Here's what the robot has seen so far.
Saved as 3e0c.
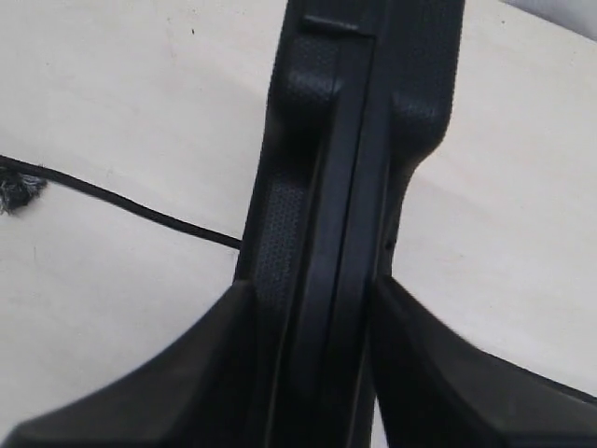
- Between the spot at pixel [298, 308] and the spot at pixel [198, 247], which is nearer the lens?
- The spot at pixel [298, 308].
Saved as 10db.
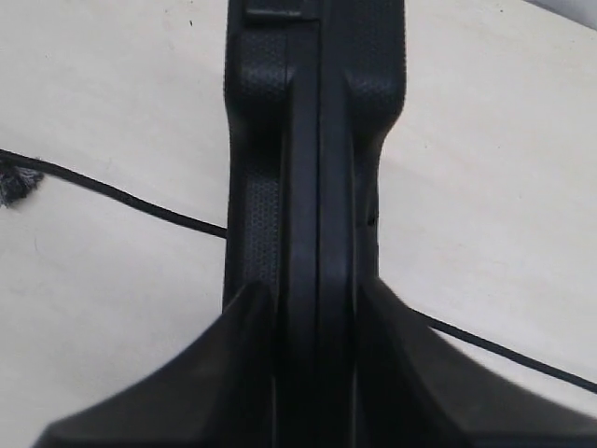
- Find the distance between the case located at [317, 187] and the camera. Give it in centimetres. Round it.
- 12cm.
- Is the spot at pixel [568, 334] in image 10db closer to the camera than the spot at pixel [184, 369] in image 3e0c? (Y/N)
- N.
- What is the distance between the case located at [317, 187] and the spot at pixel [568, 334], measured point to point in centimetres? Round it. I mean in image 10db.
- 31cm.
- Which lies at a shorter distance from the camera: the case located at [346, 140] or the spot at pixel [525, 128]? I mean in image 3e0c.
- The case located at [346, 140].
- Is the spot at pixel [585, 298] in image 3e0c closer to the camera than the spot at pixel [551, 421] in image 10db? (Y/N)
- N.
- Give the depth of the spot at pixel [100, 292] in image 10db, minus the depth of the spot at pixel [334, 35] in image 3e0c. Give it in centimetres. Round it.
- 20cm.
